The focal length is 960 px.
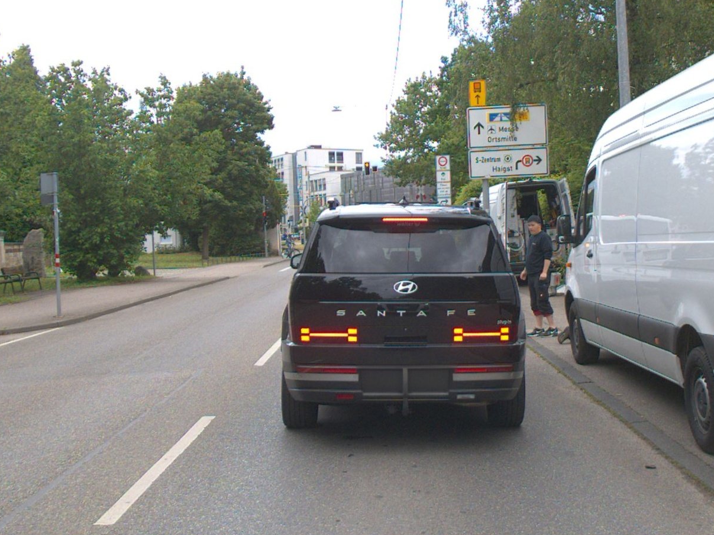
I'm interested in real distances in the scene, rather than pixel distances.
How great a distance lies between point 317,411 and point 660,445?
2.53 m

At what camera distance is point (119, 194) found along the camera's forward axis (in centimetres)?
3418

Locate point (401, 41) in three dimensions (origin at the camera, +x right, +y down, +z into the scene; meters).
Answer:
(1.15, -5.59, 24.52)

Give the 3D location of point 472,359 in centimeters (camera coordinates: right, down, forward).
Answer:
(82, 62, 676)

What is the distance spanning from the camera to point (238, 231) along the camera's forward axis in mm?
72677

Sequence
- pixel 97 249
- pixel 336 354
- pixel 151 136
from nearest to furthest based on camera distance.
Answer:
pixel 336 354 → pixel 97 249 → pixel 151 136

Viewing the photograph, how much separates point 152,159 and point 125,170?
41.8 inches

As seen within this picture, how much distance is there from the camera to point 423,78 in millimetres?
63489

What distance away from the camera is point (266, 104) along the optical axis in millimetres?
61440

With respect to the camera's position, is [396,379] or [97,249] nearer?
[396,379]

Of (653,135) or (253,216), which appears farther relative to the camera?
(253,216)

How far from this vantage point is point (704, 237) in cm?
633

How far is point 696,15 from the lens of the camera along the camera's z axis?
19.2m

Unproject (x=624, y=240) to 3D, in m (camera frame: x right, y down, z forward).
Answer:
(2.39, -0.23, 8.42)

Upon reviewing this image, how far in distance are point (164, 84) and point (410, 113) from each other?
29.0 meters

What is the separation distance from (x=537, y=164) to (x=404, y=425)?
57.4 ft

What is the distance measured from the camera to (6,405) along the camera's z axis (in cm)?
937

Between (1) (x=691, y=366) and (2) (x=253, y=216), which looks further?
(2) (x=253, y=216)

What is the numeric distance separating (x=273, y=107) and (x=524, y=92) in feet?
121

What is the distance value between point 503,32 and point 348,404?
69.1ft

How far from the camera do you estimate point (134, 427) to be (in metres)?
7.66

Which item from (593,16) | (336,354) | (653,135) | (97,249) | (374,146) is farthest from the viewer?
(374,146)

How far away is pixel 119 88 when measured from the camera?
34.0m
